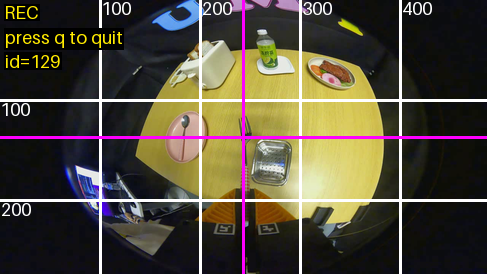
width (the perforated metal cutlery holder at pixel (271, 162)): 0.10 meters
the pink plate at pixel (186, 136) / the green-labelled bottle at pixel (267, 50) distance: 0.45 meters
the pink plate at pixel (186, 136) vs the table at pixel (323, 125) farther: the pink plate
